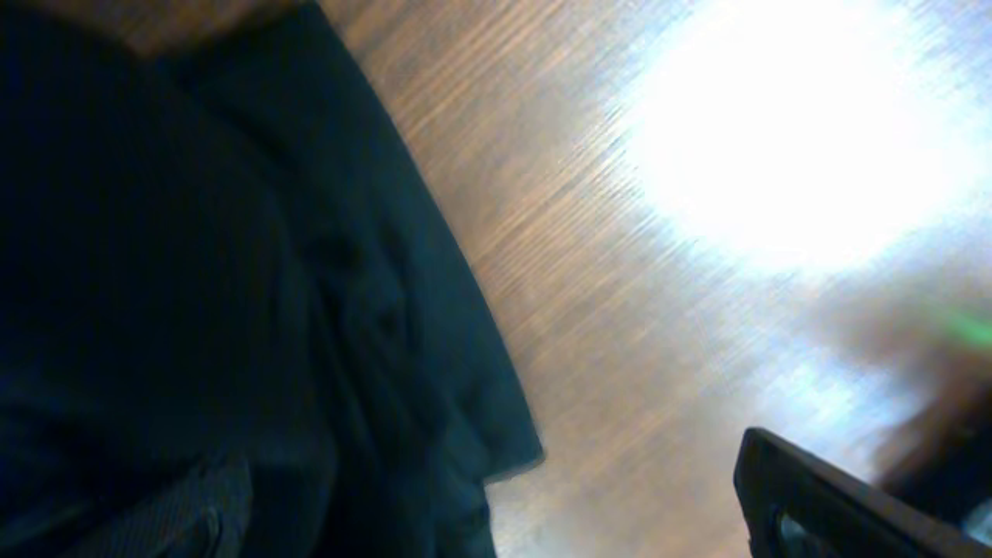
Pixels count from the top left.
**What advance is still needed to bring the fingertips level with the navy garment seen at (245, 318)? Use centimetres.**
6 centimetres.

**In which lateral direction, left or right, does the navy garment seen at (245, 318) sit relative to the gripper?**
Left.

